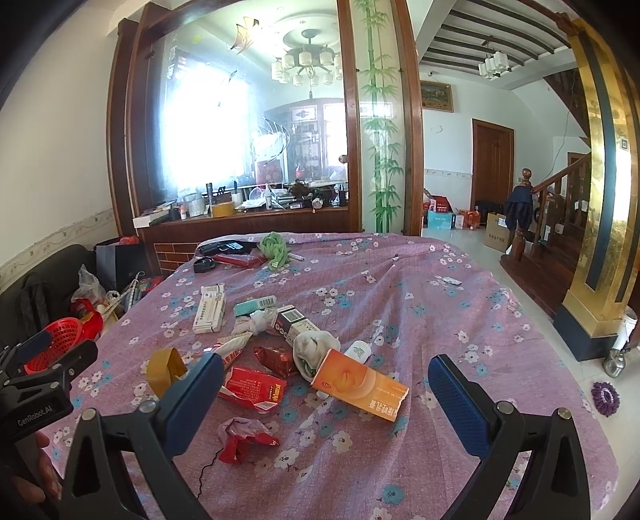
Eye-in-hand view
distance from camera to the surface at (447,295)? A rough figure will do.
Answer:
Roughly 47 cm.
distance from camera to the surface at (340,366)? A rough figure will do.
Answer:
Roughly 25 cm.
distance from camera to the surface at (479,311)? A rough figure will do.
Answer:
Roughly 40 cm.
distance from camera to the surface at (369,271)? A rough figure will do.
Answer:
Roughly 60 cm.
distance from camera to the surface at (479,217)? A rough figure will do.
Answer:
Roughly 366 cm.
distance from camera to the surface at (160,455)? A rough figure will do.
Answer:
Roughly 4 cm.
